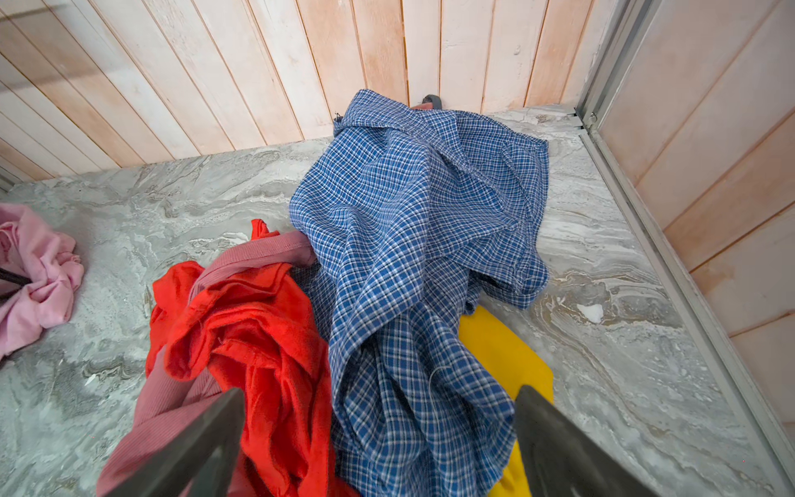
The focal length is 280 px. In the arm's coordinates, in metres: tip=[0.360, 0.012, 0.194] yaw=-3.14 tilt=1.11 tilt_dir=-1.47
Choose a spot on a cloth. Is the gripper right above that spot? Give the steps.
Cloth: pixel (417, 201)
Spot straight below the gripper: (398, 422)
Error right in the image ≈ 0.022 m
Error up in the image ≈ 0.123 m
Image right, in the arm's axes = (cos(yaw), sin(yaw)) = (cos(-3.14), sin(-3.14)) = (-1.000, -0.002)
Image up, in the arm's axes = (-sin(yaw), cos(yaw)) = (0.002, -1.000)
Move = error right × image right + error up × image up = 0.022 × (-1.000, -0.002) + 0.123 × (0.002, -1.000) = (-0.022, -0.123) m
Target = tip + move = (0.360, 0.012) + (-0.022, -0.123) = (0.338, -0.111) m
Length of the move = √((-0.022)² + (-0.123)²) = 0.125 m
Lined up (within 0.02 m)? 0.125 ≥ 0.02, so no
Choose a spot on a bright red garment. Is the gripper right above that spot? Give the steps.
Bright red garment: pixel (244, 332)
Spot straight below the gripper: (398, 422)
Error right in the image ≈ -0.099 m
Error up in the image ≈ 0.049 m
Image right, in the arm's axes = (cos(yaw), sin(yaw)) = (cos(-3.14), sin(-3.14)) = (-1.000, -0.002)
Image up, in the arm's axes = (-sin(yaw), cos(yaw)) = (0.002, -1.000)
Move = error right × image right + error up × image up = -0.099 × (-1.000, -0.002) + 0.049 × (0.002, -1.000) = (0.099, -0.049) m
Target = tip + move = (0.360, 0.012) + (0.099, -0.049) = (0.459, -0.037) m
Length of the move = √(0.099² + (-0.049)²) = 0.110 m
Lined up (within 0.02 m)? 0.110 ≥ 0.02, so no
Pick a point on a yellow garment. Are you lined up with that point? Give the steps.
Yellow garment: pixel (509, 359)
Spot straight below the gripper: (398, 422)
Error right in the image ≈ 0.077 m
Error up in the image ≈ 0.041 m
Image right, in the arm's axes = (cos(yaw), sin(yaw)) = (cos(-3.14), sin(-3.14)) = (-1.000, -0.002)
Image up, in the arm's axes = (-sin(yaw), cos(yaw)) = (0.002, -1.000)
Move = error right × image right + error up × image up = 0.077 × (-1.000, -0.002) + 0.041 × (0.002, -1.000) = (-0.077, -0.041) m
Target = tip + move = (0.360, 0.012) + (-0.077, -0.041) = (0.283, -0.029) m
Length of the move = √((-0.077)² + (-0.041)²) = 0.087 m
Lined up (within 0.02 m)? 0.087 ≥ 0.02, so no
